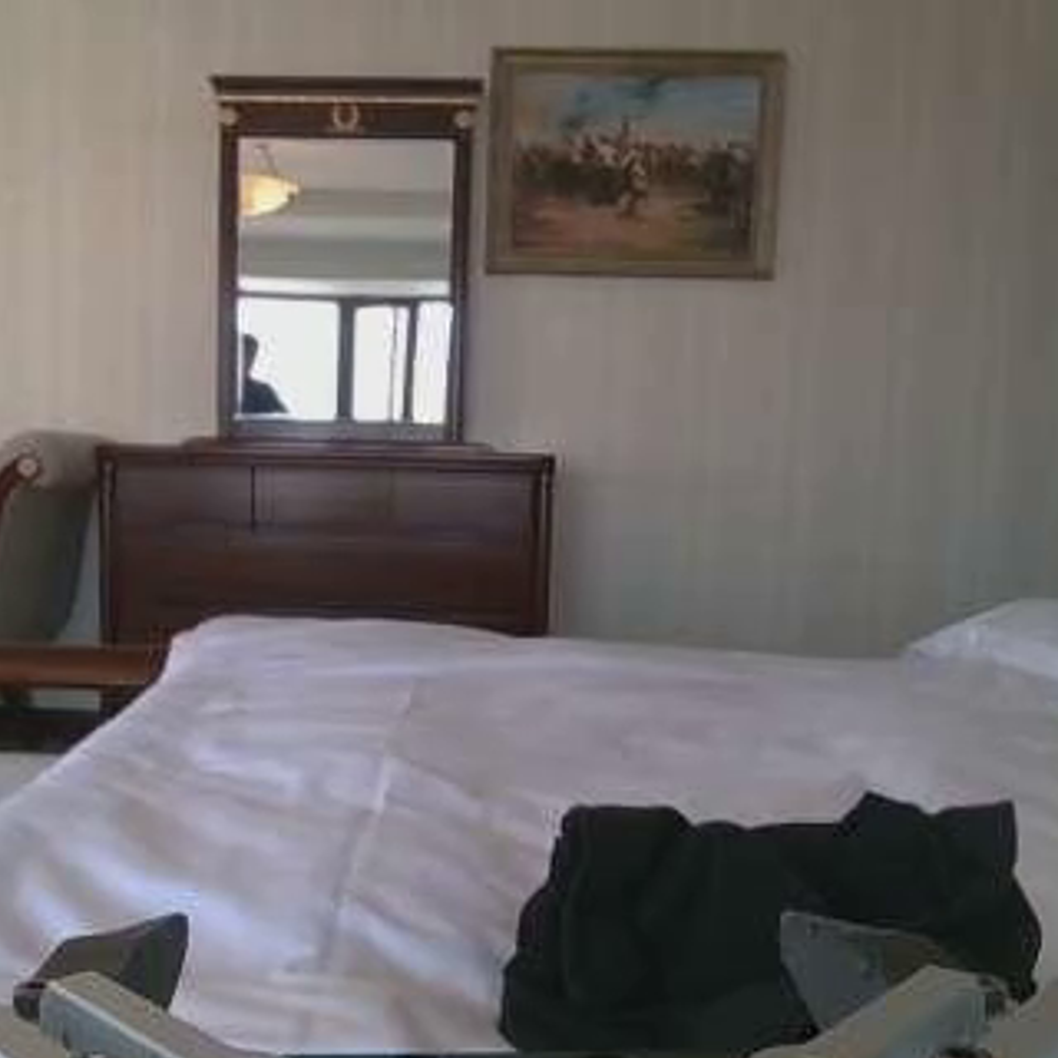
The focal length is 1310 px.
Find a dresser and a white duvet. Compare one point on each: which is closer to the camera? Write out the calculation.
Dresser: pixel (216, 527), depth: about 324.3 cm
White duvet: pixel (338, 791), depth: about 95.8 cm
Compare the depths: 95.8 < 324.3
Closer: white duvet
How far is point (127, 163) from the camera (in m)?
3.59
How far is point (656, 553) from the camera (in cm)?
369.4
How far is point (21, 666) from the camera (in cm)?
181.8
